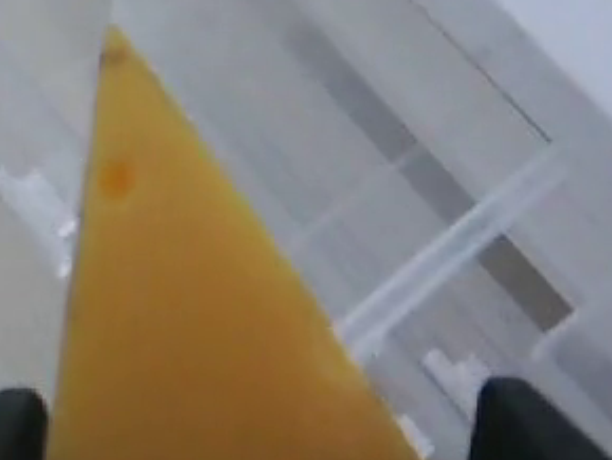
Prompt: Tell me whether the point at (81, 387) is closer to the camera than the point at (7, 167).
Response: Yes.

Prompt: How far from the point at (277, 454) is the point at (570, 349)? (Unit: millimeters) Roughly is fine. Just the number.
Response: 171

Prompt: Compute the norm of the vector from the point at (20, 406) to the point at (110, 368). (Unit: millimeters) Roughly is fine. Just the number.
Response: 19

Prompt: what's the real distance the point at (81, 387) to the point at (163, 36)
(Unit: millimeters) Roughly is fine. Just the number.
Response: 271

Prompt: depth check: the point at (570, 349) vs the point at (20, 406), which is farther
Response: point at (570, 349)

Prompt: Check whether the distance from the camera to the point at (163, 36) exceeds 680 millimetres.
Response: No.

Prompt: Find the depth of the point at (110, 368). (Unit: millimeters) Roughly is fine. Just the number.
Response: 97

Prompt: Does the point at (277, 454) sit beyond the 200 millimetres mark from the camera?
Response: No.

